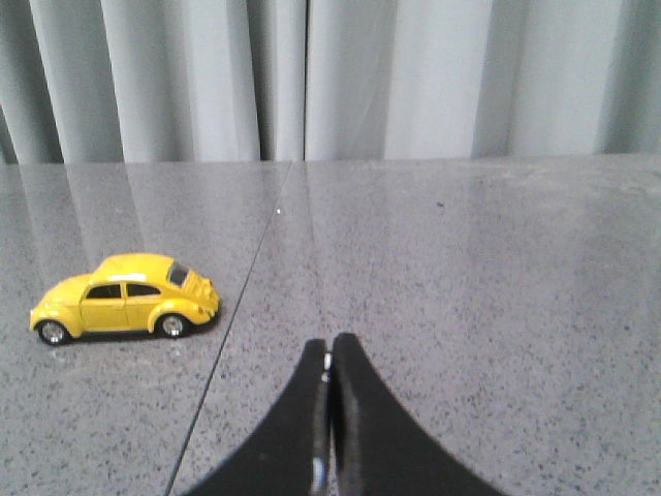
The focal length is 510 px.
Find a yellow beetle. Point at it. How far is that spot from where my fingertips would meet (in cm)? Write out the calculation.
Where the fingertips would meet: at (340, 375), depth ≈ 11.7 cm
Yellow beetle: at (136, 291), depth ≈ 29.5 cm
Forward = object depth - fingertip depth = 29.5 - 11.7 = 17.8 cm
Right of the fingertips ≈ -11.3 cm
Down from the fingertips ≈ 0.0 cm
Total distance = √(forward² + right² + down²) = √(17.8² + (-11.3)² + 0.0²) = 21.1 cm
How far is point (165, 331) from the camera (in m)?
0.302
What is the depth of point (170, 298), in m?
0.298
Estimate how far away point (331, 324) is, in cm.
31.1
